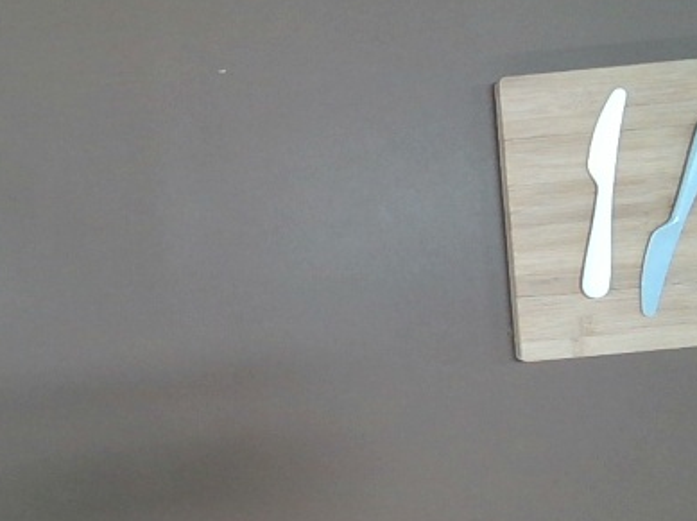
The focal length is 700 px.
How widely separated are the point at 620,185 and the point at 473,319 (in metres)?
0.16

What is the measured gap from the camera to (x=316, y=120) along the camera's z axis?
1.961 ft

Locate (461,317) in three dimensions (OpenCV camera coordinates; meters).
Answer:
(0.096, 0.050, 0.598)

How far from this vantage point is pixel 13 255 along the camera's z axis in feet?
1.91

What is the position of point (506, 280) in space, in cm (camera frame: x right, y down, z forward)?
(13.4, 1.8, 60.1)

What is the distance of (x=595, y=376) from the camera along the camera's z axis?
602 mm

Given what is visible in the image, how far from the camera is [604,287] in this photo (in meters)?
0.59

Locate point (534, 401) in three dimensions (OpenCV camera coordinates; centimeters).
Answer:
(16.0, 12.3, 59.9)

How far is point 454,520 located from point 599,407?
159 millimetres

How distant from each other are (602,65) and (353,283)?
0.28 m

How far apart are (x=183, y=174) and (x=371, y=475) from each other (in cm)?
30.5

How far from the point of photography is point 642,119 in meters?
0.59

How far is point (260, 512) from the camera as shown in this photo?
58.6 cm

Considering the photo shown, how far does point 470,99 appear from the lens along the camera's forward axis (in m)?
0.60

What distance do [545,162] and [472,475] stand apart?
0.896 feet

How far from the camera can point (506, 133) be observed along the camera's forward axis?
23.22 inches

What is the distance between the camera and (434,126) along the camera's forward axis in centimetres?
60.2

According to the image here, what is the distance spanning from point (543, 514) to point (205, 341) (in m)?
0.33
